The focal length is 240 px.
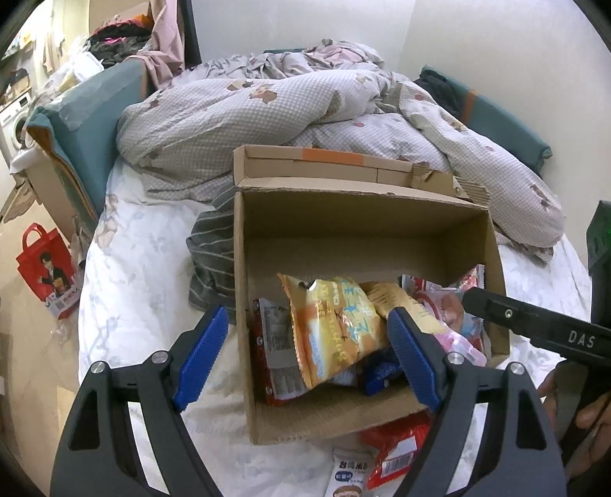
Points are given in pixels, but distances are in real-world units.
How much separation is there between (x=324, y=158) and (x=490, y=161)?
14.19 inches

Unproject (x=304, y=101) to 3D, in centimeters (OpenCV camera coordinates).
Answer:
(-0.1, -24.5, 34.9)

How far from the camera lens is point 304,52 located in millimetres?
1034

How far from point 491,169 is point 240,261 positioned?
19.89 inches

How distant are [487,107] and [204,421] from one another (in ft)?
4.600

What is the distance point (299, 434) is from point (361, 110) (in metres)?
0.565

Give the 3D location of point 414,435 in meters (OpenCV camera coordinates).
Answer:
(0.096, 0.167, 0.148)

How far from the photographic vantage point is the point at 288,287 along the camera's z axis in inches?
7.08

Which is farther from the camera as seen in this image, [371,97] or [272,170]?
[371,97]

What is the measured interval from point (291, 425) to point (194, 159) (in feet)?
1.254

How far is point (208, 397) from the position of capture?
197mm

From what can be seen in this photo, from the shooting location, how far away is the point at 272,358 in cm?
19.0

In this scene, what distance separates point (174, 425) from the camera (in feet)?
0.146

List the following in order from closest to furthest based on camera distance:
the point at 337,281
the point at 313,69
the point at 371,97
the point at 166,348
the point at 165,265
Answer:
the point at 337,281, the point at 166,348, the point at 165,265, the point at 371,97, the point at 313,69

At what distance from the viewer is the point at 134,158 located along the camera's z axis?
34.2cm

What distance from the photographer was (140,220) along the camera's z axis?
322 mm

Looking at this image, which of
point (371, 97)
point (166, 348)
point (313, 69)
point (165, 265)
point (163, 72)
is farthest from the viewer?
point (313, 69)

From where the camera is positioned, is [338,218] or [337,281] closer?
[337,281]

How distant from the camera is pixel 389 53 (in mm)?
1160

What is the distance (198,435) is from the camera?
0.546 feet

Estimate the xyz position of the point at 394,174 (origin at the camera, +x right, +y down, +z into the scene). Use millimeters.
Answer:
(152, -125, 375)

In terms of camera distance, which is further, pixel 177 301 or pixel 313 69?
pixel 313 69

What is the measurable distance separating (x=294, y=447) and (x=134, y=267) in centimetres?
30.0
